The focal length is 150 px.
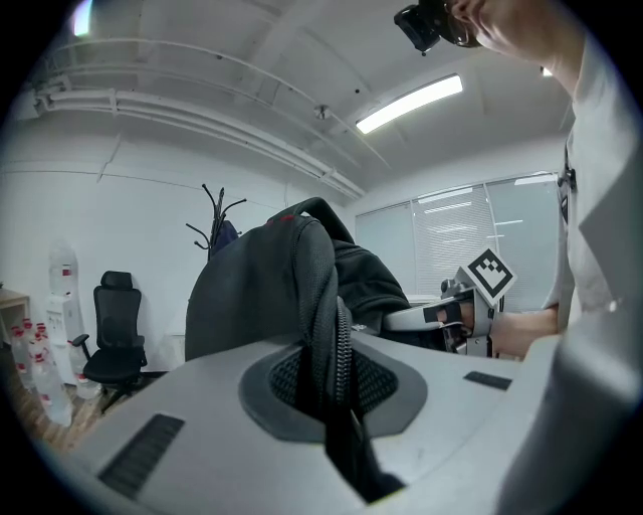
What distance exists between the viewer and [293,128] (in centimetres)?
201.7

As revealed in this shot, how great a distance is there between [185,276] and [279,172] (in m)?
1.899

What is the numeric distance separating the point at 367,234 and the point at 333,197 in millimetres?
1005

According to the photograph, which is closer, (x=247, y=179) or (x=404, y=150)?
(x=247, y=179)

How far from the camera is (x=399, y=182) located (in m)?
2.235

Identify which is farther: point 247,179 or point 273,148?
point 247,179

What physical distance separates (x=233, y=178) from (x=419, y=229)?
2642mm

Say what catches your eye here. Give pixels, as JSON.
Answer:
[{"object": "mesh-backed shoulder strap", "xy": [319, 301]}]

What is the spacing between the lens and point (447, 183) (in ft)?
5.583

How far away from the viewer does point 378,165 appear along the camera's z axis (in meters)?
2.512

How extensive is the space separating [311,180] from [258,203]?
1137mm

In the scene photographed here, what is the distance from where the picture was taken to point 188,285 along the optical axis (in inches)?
49.96

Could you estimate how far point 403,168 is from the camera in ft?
7.153

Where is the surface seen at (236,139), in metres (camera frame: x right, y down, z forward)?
(-1.005, -1.349, 1.340)

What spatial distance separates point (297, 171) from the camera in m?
2.352

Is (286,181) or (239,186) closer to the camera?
(239,186)

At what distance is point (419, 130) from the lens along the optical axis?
185.4cm

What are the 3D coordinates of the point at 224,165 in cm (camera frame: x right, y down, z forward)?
(-127.9, -117.3, 157.0)
